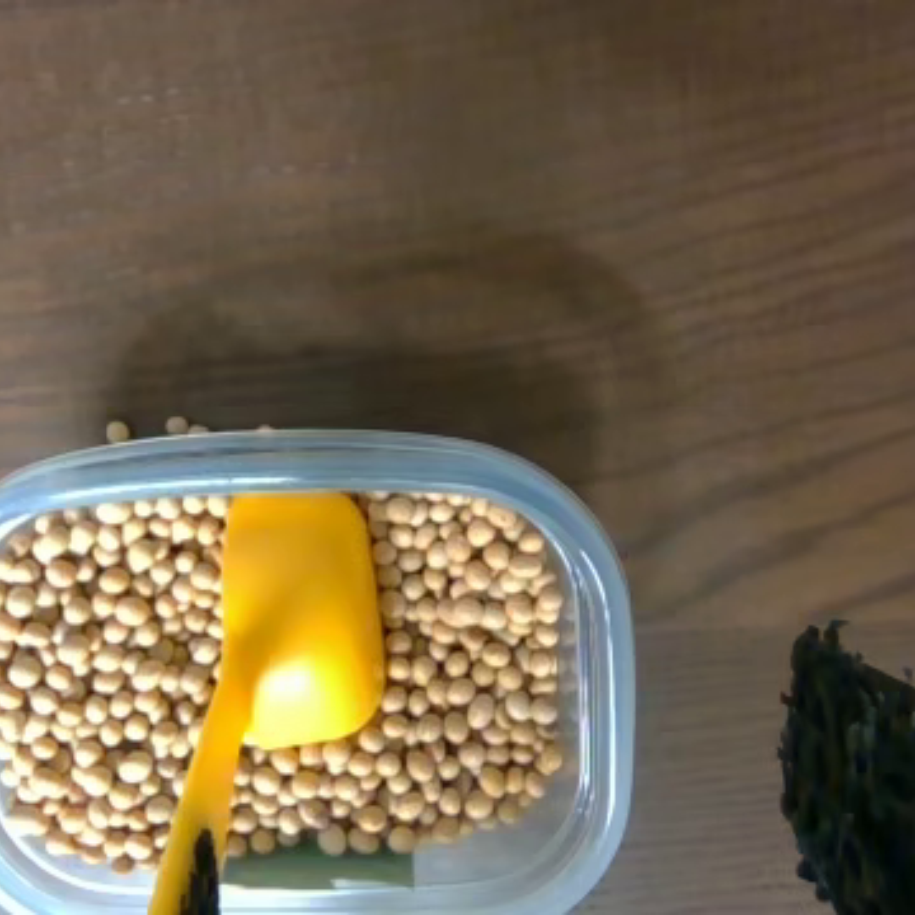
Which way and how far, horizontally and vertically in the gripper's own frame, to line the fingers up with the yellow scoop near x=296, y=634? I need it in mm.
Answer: Move 11 millimeters left and 39 millimeters down.
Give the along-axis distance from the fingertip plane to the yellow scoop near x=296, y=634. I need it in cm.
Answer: 7.5 centimeters or so.
